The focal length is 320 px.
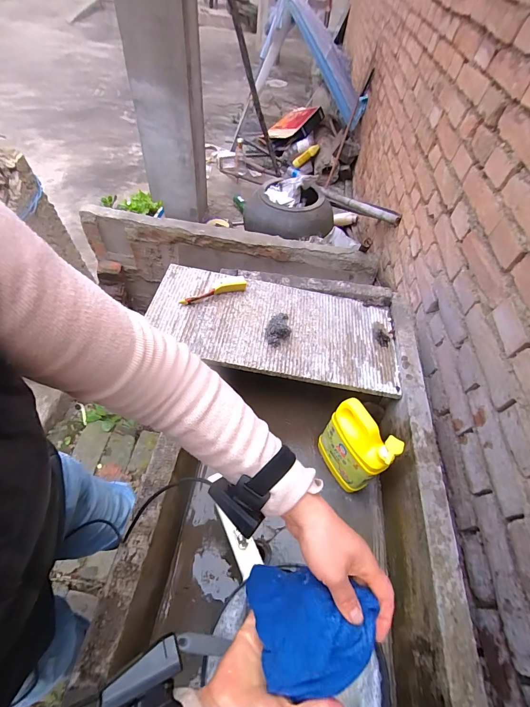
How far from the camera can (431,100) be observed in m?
1.184

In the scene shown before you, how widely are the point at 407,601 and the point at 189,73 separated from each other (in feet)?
7.613

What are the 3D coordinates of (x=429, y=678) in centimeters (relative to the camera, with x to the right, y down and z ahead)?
(23.7, 46.9, 46.2)

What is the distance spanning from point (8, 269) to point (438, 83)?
1.510 metres

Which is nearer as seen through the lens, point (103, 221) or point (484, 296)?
point (484, 296)

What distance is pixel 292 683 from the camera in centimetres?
30.5

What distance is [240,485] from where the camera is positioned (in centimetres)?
33.2

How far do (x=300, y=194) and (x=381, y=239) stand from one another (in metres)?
0.501

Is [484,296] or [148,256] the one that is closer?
[484,296]

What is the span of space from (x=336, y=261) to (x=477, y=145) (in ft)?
1.838

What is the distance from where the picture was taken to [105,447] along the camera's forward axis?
4.214ft

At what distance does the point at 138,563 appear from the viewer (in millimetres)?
479

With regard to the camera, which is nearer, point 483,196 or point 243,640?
point 243,640

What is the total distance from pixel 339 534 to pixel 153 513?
0.331 metres

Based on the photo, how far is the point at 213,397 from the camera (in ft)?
1.044

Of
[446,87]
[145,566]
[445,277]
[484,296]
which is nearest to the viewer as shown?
[145,566]

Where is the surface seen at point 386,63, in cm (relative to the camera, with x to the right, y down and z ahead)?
(76.9, -183.8, 203.0)

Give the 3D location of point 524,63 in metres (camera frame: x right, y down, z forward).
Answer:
(0.550, -0.615, 0.681)

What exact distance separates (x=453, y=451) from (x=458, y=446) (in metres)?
0.019

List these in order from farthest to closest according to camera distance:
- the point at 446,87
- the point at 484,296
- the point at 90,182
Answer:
the point at 90,182
the point at 446,87
the point at 484,296

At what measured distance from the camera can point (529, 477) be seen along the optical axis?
1.650ft

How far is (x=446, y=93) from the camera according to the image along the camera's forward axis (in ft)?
3.414

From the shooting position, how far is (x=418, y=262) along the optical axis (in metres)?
1.028
